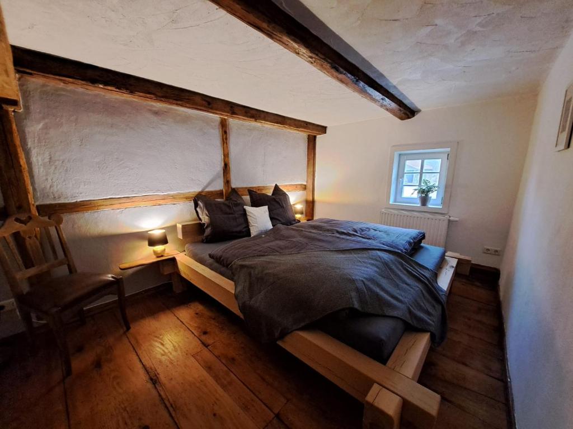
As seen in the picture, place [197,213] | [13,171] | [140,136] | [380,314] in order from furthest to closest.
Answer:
[197,213] → [140,136] → [13,171] → [380,314]

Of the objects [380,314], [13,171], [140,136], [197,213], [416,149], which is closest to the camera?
[380,314]

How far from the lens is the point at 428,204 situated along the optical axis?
9.41 ft

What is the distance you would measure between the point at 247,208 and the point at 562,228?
90.7 inches

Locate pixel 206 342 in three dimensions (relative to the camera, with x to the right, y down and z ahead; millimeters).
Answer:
(-595, 951, 1568)

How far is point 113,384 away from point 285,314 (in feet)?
3.62

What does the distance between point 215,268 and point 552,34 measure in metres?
2.67

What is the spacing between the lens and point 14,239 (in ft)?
5.02

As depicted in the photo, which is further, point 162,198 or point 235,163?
point 235,163

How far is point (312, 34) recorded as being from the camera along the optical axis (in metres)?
1.26

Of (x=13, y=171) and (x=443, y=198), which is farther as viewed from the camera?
(x=443, y=198)

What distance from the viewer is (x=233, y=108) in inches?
95.3

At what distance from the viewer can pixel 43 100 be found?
1548 mm

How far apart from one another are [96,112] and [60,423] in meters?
2.07

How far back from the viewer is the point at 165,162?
2199mm

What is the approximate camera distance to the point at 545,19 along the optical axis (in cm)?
110

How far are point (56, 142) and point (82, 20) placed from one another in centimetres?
101

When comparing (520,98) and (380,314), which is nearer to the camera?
(380,314)

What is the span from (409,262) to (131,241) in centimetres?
246

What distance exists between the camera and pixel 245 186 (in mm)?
2959

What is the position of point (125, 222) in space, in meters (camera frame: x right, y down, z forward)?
(-1.53, 0.08, 2.01)

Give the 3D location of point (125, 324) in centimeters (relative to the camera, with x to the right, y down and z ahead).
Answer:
(-125, 86, 165)

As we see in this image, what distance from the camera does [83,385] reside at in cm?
124
